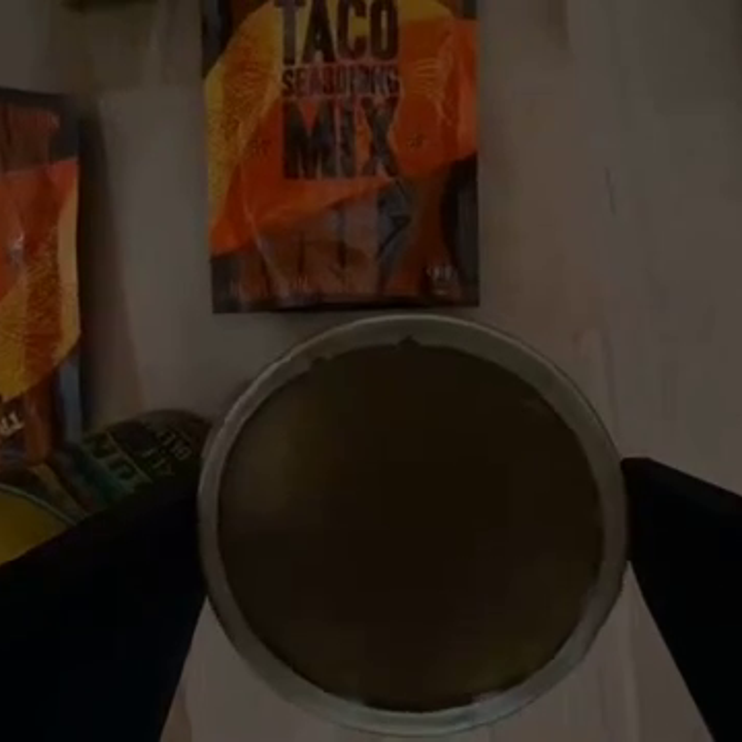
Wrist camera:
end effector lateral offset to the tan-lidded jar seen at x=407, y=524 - Left 0.003m.
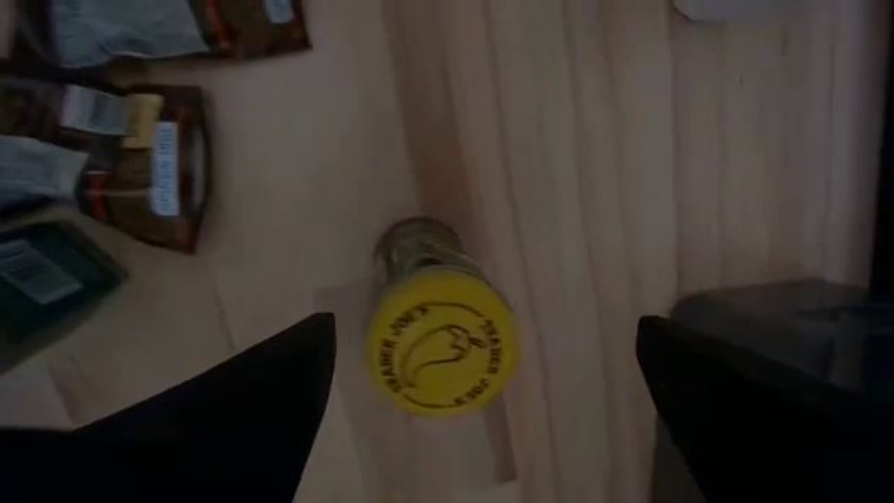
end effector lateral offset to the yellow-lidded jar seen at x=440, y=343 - Left 0.013m.
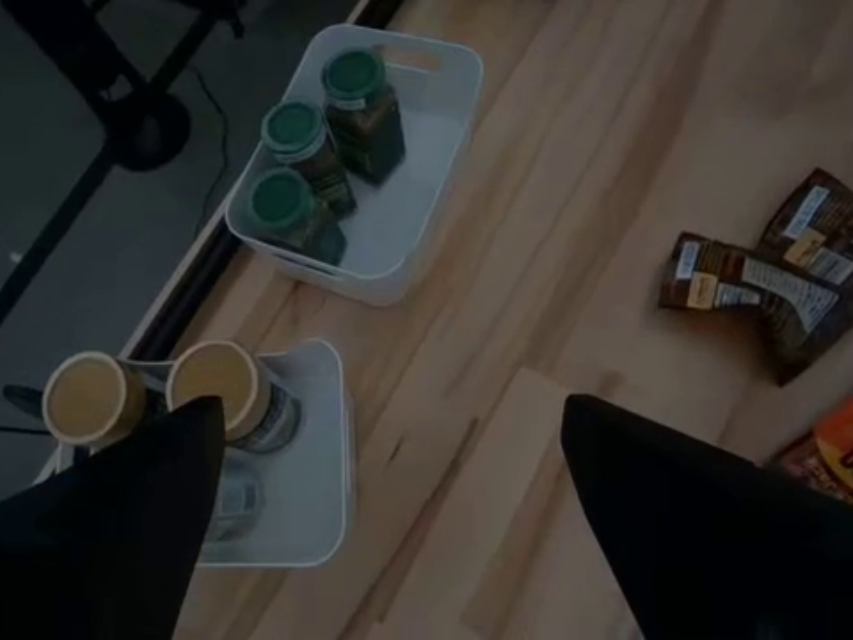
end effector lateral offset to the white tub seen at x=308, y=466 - Left 0.039m.
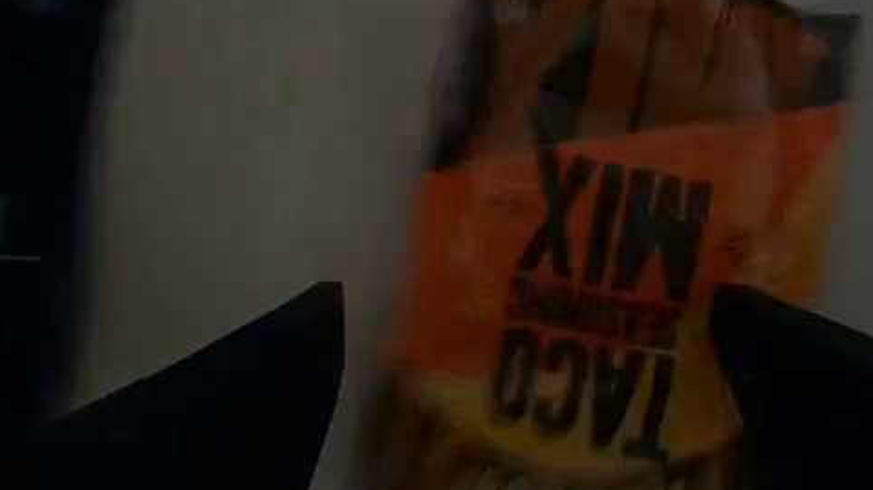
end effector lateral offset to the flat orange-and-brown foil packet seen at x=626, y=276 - Right 0.016m.
